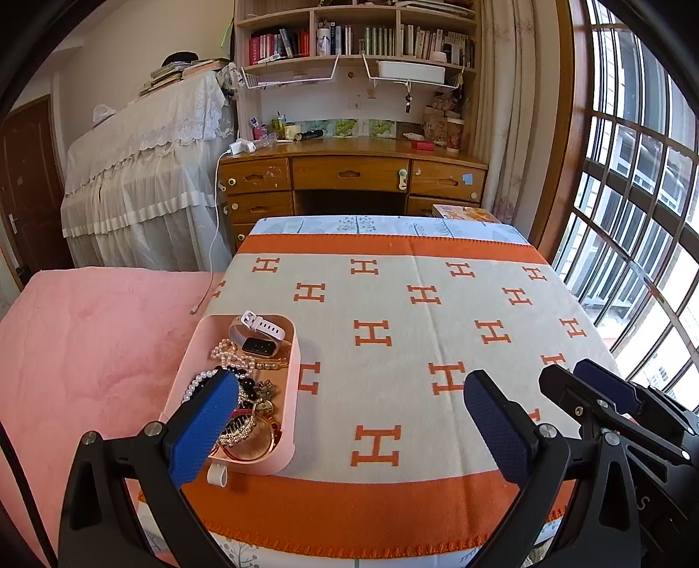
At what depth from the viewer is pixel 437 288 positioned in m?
0.417

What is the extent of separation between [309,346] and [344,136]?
4.708 ft

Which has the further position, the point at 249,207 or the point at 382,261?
the point at 249,207

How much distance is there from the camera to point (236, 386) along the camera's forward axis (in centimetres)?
11.0

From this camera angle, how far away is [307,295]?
1.339 ft

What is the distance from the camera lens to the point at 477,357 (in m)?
0.311

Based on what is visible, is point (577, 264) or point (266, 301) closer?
point (266, 301)

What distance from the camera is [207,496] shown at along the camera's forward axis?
7.19 inches

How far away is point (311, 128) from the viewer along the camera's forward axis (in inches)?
53.57

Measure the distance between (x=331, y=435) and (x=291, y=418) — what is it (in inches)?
1.77

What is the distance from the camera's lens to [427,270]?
0.454 meters

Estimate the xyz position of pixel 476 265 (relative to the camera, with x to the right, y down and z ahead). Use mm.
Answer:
(244, -58, 467)

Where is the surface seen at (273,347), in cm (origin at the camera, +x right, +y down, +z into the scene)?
(-9.2, 6.3, 31.8)

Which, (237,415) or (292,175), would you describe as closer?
(237,415)

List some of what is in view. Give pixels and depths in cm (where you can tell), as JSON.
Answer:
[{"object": "pink plush cover", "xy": [96, 341]}, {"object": "wooden desk", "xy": [349, 171], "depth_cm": 103.3}, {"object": "pink tray", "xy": [293, 371], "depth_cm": 27.0}, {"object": "H-pattern blanket", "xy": [393, 349], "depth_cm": 32.8}, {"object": "barred window", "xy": [638, 218]}, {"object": "white-strap watch", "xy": [258, 334]}]

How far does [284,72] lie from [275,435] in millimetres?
1675

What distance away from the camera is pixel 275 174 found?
1053 mm

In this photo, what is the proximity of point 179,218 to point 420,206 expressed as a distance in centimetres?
114.4
